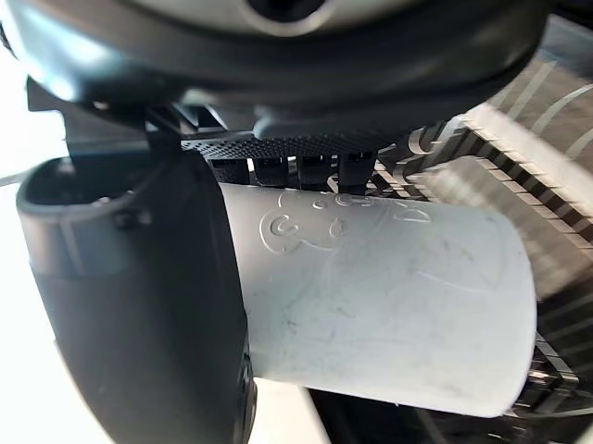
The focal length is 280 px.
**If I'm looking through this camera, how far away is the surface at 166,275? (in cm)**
4.7 cm

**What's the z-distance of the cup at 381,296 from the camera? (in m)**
0.074 m

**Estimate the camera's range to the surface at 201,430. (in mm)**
61 mm

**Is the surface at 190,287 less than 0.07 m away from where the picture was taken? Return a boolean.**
True

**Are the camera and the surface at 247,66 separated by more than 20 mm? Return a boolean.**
True

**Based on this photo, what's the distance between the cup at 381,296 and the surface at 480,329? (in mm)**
25 mm

